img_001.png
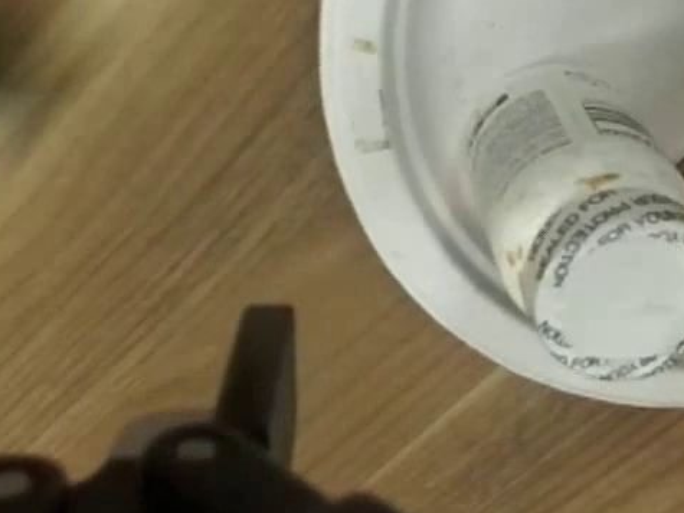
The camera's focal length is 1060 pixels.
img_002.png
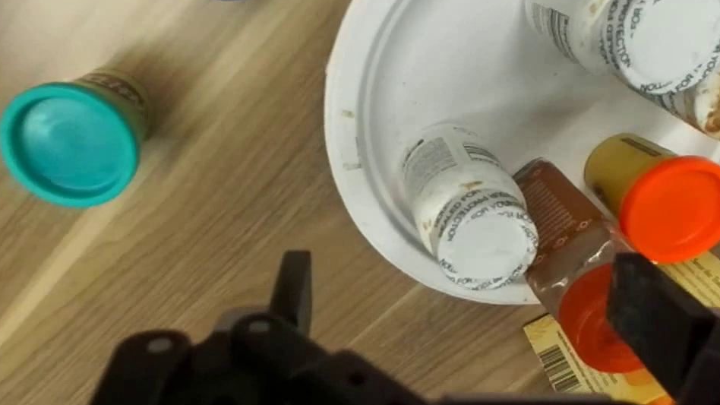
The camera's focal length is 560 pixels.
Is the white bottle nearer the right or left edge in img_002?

Right

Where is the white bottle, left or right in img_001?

Right

